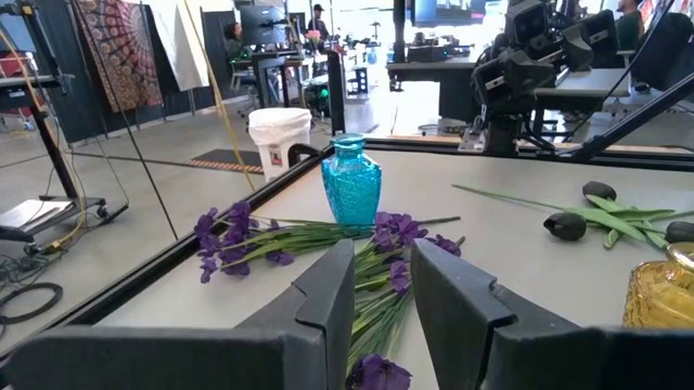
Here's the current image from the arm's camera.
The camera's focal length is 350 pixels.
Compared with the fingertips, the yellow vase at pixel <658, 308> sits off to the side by 19.9cm right.
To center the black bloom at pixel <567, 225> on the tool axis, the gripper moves 25.5cm right and 12.1cm down.
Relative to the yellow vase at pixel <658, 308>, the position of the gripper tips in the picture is higher.
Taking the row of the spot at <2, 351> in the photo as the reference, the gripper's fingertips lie above it.
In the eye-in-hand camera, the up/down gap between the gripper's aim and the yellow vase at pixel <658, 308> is 9.5cm down.
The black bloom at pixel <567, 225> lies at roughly 42.5cm from the camera.
